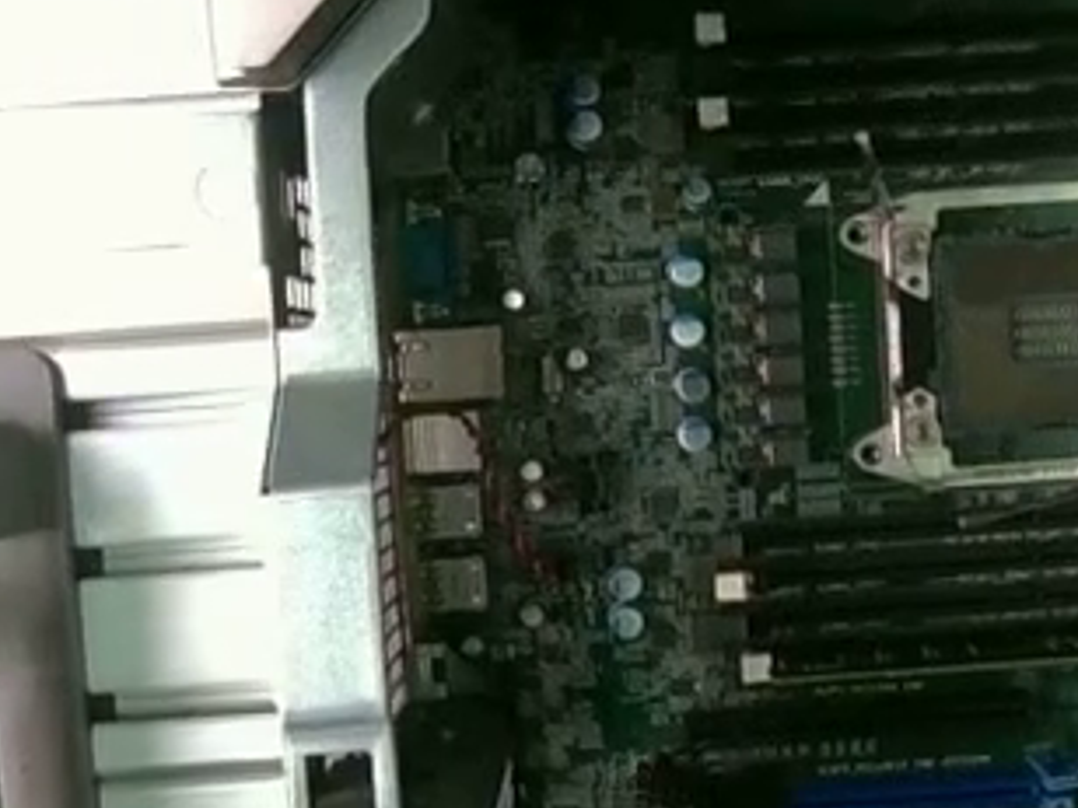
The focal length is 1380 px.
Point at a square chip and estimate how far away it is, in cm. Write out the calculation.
Position in the image: (1044, 320)
Edges: (1050, 236), (1050, 428)
Size in the image = 428 - 236 = 192 px
True size ≈ 4.9 cm
Distance from the camera = focal length * true size / size in the image = 1380 * 4.9 / 192 = 35.2 cm
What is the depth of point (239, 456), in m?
0.37
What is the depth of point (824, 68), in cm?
34.5
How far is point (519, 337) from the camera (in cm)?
34.9
